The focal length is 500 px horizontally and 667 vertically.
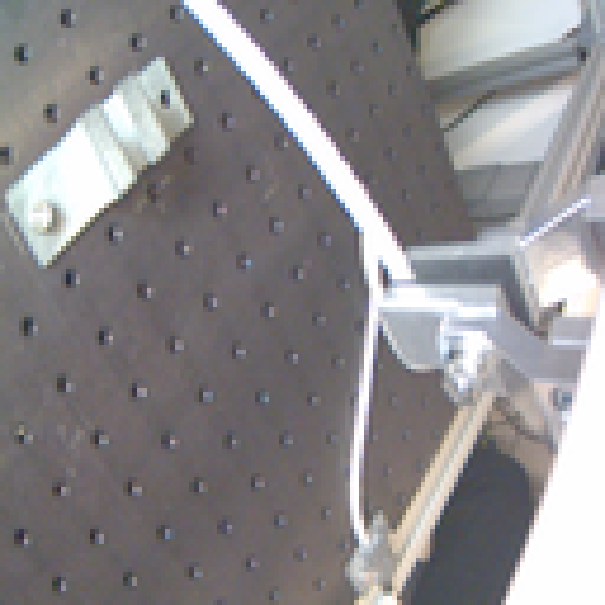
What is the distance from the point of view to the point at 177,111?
0.227 m

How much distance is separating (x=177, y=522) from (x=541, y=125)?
1.088m

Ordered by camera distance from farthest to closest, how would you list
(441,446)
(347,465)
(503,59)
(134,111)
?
(503,59) → (441,446) → (347,465) → (134,111)

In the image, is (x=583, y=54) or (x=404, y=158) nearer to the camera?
(x=404, y=158)

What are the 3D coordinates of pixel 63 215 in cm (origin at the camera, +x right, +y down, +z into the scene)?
(-10.0, -2.8, 19.6)

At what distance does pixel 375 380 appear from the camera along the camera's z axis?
31.8 cm

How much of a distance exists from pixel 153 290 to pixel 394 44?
0.697 feet

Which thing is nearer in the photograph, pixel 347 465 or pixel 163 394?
pixel 163 394

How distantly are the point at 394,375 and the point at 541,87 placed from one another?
94.0 cm

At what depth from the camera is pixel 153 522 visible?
228 mm

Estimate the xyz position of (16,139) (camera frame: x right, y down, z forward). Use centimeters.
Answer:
(-12.0, -5.2, 18.5)

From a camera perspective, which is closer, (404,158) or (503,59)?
(404,158)

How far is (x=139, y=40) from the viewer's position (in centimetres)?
21.8

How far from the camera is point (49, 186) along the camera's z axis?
191mm

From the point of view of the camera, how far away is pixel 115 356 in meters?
0.215

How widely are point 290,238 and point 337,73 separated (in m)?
0.086

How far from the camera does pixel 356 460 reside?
0.996 ft

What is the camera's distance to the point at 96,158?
187mm

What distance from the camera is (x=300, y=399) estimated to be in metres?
0.282

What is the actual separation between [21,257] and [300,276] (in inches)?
5.89

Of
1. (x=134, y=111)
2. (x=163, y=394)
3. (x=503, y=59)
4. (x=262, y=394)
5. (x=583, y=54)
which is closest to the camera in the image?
(x=134, y=111)

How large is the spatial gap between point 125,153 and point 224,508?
0.471 ft

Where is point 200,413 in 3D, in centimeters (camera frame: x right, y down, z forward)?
(-4.9, 4.2, 24.3)
